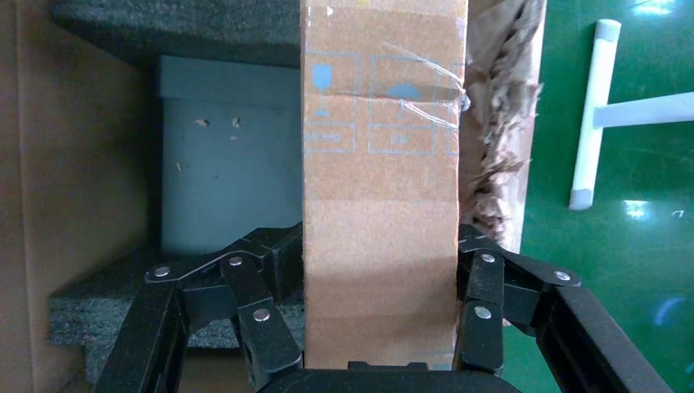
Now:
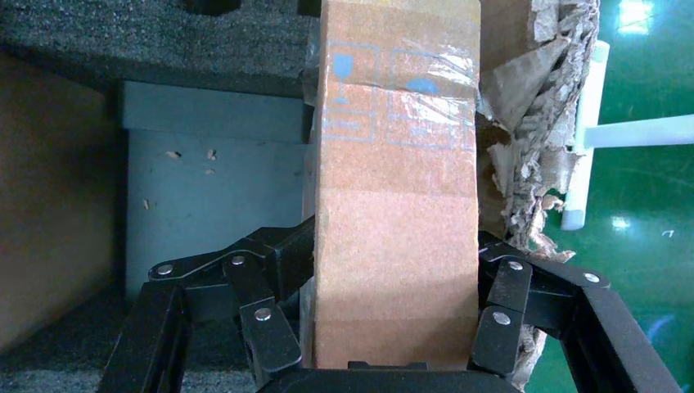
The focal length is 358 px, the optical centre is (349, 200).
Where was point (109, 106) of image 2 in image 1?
[146, 78]
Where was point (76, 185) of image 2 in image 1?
[120, 148]
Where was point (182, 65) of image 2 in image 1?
[214, 37]
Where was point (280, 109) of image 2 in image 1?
[297, 79]
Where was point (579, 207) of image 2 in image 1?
[587, 186]
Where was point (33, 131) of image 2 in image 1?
[87, 98]
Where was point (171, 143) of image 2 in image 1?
[200, 111]
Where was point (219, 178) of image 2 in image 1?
[243, 143]
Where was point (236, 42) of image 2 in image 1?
[260, 16]
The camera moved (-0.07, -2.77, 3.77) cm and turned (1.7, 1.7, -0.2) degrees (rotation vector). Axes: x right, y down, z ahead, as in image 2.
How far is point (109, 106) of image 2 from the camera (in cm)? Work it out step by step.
Same point in image 1: (146, 78)
Lens distortion: small
Without the rotation = (146, 78) rotated by (-1.7, -1.7, 0.2) degrees = (134, 87)
Shift in x = 134 - 109 = 25 px
Pixels from centre = 134 - 349 = -215 px
Depth = (focal length * move right - pixels from centre * move ahead) / shift = (358 * (-0.07) - (-215) * 3.77) / 25 = (-25.06 - (-810.55)) / 25 = 785.49 / 25 = 31.4 cm
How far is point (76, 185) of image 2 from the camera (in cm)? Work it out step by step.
Same point in image 1: (120, 148)
Lens distortion: small
Without the rotation = (120, 148) rotated by (-1.7, -1.7, 0.2) degrees = (106, 157)
Shift in x = 106 - 76 = 30 px
Pixels from centre = 106 - 349 = -243 px
Depth = (focal length * move right - pixels from centre * move ahead) / shift = (358 * (-0.07) - (-243) * 3.77) / 30 = (-25.06 - (-916.11)) / 30 = 891.05 / 30 = 29.7 cm
